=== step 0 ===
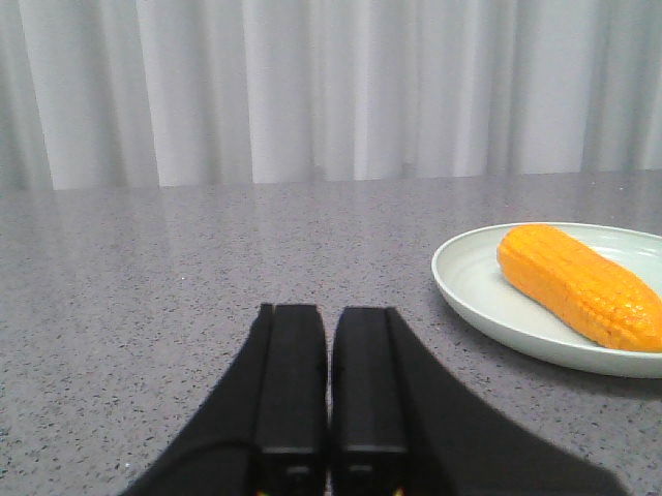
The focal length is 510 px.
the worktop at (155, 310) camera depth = 14.4 inches
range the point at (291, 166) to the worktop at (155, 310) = 15.3 inches
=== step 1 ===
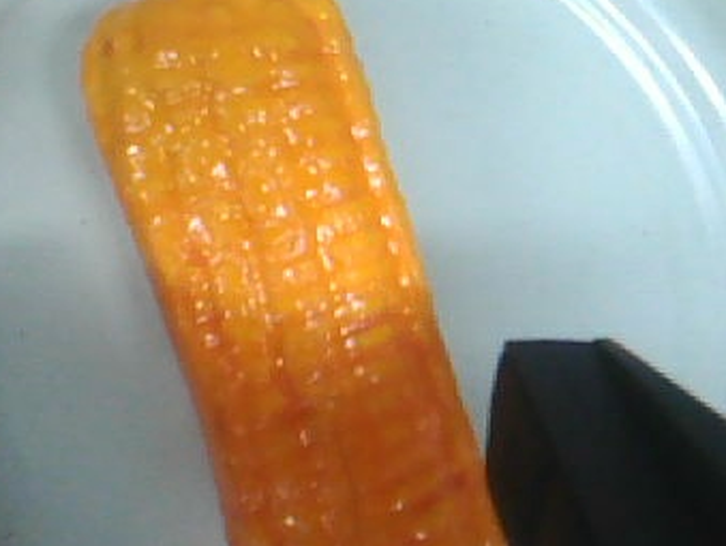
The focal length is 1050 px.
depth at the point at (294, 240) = 5.8 inches
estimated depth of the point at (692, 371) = 8.1 inches
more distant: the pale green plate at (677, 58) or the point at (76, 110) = the pale green plate at (677, 58)
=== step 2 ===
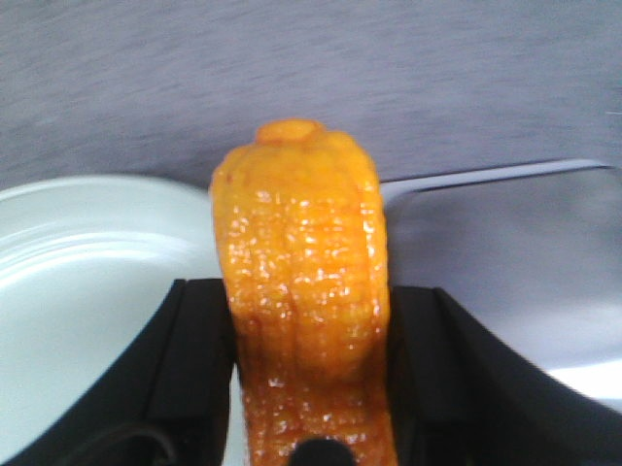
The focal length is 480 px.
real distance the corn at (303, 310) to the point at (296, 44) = 7.2 inches
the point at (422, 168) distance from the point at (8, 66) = 7.8 inches
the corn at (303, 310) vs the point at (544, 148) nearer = the corn at (303, 310)
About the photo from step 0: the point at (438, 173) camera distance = 28.9 inches
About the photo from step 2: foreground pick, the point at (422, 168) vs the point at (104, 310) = the point at (104, 310)
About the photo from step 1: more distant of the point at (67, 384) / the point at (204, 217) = the point at (67, 384)
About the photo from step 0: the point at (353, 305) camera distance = 14.1 inches
